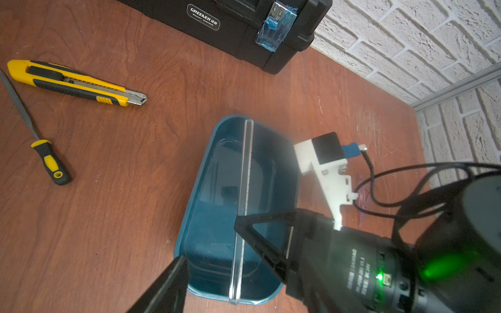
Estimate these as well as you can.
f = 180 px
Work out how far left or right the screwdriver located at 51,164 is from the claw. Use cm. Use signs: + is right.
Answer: -24.9
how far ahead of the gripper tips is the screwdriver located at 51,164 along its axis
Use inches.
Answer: 5.2
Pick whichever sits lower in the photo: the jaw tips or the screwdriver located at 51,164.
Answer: the jaw tips
